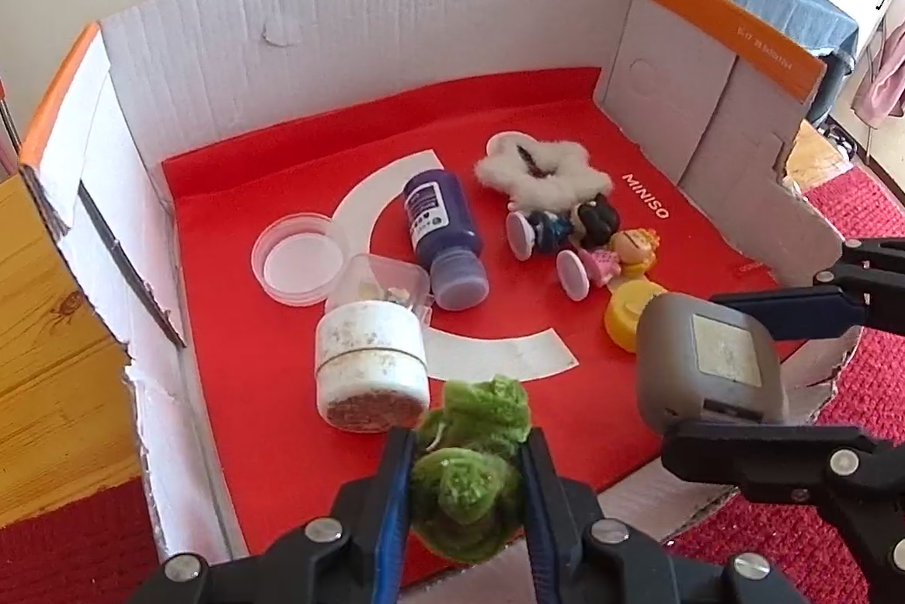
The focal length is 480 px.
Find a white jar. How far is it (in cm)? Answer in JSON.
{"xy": [371, 362], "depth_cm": 13.2}
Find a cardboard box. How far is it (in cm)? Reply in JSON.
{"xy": [340, 40], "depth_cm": 18.5}
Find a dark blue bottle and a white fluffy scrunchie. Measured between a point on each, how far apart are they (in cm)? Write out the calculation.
Dark blue bottle: pixel (443, 229), depth ≈ 17.7 cm
White fluffy scrunchie: pixel (542, 170), depth ≈ 22.9 cm
Difference across the image ≈ 6.3 cm
Depth difference = 22.9 − 17.7 = 5.2 cm
Straight-line distance = √(difference across the image² + depth difference²) = √(6.3² + 5.2²) = 8.2 cm
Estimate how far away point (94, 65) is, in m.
0.112
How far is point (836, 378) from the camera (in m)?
0.126
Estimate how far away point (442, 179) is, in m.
0.190
